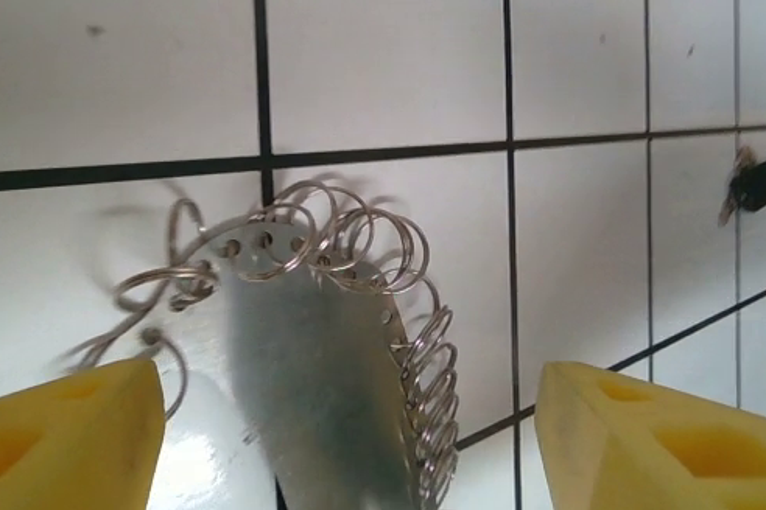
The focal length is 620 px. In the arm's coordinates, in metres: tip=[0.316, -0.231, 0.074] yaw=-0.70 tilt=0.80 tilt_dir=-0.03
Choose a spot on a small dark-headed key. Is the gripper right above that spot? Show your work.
Small dark-headed key: pixel (754, 185)
Where the gripper would land: (174, 311)
Gap right in the picture ≈ 0.327 m
Gap up in the picture ≈ 0.023 m
Picture right, in the arm's axes = (cos(yaw), sin(yaw)) = (cos(-0.70), sin(-0.70)) = (0.765, -0.644)
Picture up, in the arm's axes = (-sin(yaw), cos(yaw)) = (0.644, 0.765)
Move = gap right × picture right + gap up × picture up = 0.327 × (0.765, -0.644) + 0.023 × (0.644, 0.765) = (0.265, -0.193) m
Target = tip + move = (0.316, -0.231) + (0.265, -0.193) = (0.581, -0.424) m
Distance to move = √(0.265² + (-0.193)²) = 0.328 m
Lined up (within 0.02 m)? 0.328 ≥ 0.02, so no
